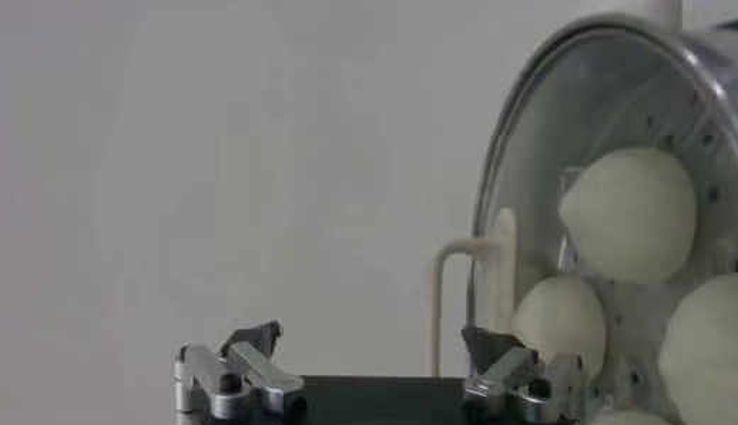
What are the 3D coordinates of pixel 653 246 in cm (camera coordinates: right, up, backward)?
(15.1, -1.8, -25.2)

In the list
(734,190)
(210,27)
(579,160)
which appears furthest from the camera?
(210,27)

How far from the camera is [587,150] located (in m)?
0.323

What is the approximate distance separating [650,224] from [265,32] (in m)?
0.470

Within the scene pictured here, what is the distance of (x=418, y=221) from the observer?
59.6 cm

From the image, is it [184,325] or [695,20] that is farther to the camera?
[184,325]

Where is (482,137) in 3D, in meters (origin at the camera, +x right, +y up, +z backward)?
(0.138, 0.091, -0.578)

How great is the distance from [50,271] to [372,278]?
0.403 metres

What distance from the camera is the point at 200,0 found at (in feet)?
1.823

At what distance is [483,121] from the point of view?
57.7cm

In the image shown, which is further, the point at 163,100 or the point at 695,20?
the point at 163,100

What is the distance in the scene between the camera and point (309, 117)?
22.48 inches

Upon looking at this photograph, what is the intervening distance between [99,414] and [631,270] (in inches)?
24.60

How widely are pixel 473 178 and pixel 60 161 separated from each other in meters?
0.509

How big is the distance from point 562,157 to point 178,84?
0.444 metres

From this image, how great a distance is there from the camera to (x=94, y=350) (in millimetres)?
574

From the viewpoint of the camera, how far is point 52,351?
0.571 m

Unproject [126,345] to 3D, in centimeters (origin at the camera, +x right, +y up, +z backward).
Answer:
(-30.6, -16.7, -57.5)

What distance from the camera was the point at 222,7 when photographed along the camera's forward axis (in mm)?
557

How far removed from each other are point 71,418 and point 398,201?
50.0 centimetres

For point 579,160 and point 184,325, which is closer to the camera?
point 579,160

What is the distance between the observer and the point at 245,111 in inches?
22.20

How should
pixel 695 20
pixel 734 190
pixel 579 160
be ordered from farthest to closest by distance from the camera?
1. pixel 695 20
2. pixel 579 160
3. pixel 734 190
